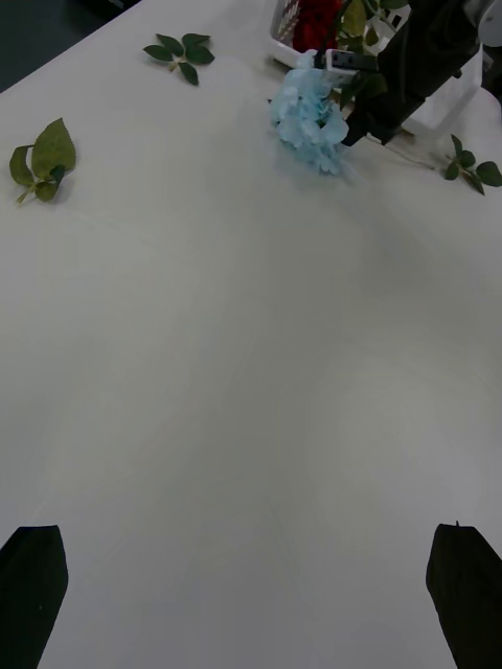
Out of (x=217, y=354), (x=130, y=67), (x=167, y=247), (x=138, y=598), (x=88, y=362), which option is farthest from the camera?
(x=130, y=67)

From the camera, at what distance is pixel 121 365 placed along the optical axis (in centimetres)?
36.7

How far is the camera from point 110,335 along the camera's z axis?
378 millimetres

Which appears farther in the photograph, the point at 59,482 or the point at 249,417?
the point at 249,417

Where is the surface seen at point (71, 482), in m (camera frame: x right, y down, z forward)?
(-0.135, 0.113, 0.311)

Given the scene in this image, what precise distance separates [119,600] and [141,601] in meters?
0.015

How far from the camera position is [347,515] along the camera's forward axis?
1.195 feet

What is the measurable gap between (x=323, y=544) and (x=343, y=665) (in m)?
0.083

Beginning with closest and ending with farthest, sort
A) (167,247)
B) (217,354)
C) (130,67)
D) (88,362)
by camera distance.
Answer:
(88,362)
(217,354)
(167,247)
(130,67)

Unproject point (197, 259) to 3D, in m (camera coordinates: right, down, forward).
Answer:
(-0.057, -0.083, 0.451)

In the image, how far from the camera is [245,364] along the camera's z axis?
0.406 metres

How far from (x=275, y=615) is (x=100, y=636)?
0.126 metres

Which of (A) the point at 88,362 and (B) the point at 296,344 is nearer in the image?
(A) the point at 88,362

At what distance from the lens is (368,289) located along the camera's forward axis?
512mm

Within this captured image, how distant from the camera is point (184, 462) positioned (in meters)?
0.344

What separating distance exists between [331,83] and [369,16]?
0.437 metres

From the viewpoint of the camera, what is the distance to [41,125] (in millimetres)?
475

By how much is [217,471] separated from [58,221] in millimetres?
298

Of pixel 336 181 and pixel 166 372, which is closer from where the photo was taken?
pixel 166 372

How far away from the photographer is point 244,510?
1.113ft

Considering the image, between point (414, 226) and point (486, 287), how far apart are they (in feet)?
0.450

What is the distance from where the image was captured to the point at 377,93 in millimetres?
519

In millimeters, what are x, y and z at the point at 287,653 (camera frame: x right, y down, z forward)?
(28, 236, 299)
